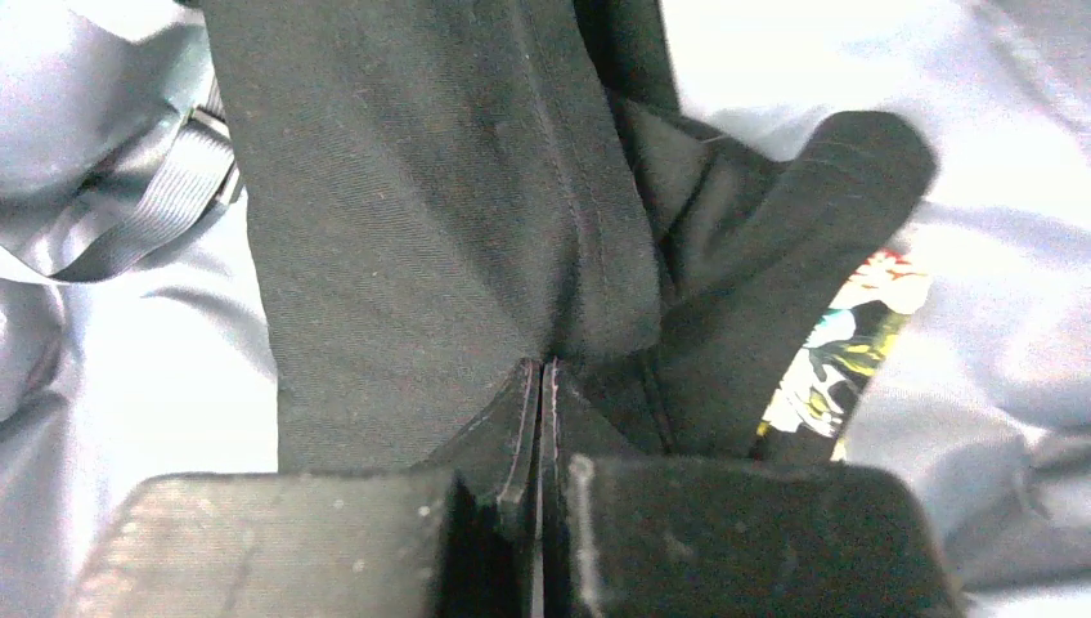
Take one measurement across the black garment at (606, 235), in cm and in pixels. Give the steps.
Physical size ≈ 19.1 cm
Edges: (251, 235), (889, 235)
Size in pixels = 889 - 251 = 638 px
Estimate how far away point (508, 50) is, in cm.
14.3
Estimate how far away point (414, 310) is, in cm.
14.9
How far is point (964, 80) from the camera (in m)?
0.149
